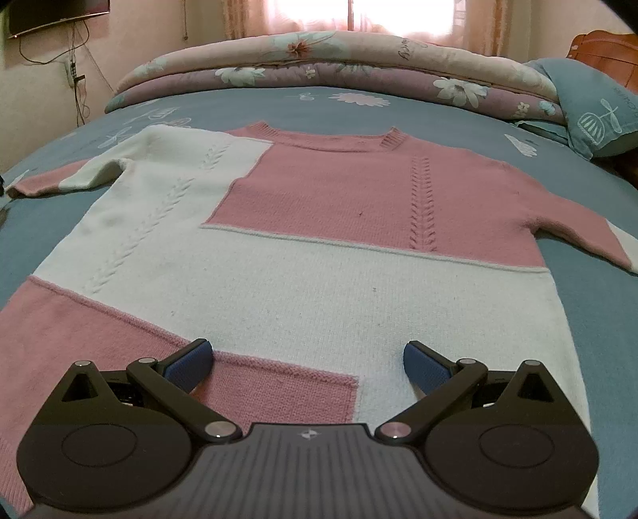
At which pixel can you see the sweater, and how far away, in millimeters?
[302, 255], 200 millimeters

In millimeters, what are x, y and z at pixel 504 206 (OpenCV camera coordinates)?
(194, -67, 246)

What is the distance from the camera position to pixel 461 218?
0.234m

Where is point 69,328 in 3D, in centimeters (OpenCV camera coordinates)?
(-16.3, 3.7, 14.9)

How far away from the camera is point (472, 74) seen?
645mm

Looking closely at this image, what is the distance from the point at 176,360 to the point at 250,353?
0.173 ft

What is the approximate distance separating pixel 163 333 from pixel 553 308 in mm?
253

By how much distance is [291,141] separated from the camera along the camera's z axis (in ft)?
1.232

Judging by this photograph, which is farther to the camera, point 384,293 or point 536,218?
point 536,218

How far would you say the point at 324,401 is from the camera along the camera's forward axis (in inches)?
4.95

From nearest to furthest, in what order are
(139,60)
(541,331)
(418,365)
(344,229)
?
1. (418,365)
2. (541,331)
3. (344,229)
4. (139,60)

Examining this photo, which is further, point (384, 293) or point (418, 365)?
point (384, 293)

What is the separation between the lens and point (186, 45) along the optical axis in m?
1.792

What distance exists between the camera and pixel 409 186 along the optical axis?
278mm

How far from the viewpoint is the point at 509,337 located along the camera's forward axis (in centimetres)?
14.5

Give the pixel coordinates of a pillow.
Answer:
(589, 104)

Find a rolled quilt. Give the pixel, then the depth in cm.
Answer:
[319, 55], 74.6 cm

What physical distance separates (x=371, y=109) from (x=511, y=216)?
0.445m

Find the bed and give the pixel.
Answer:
(589,303)

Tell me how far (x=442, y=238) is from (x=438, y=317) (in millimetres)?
80

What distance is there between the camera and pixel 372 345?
148mm
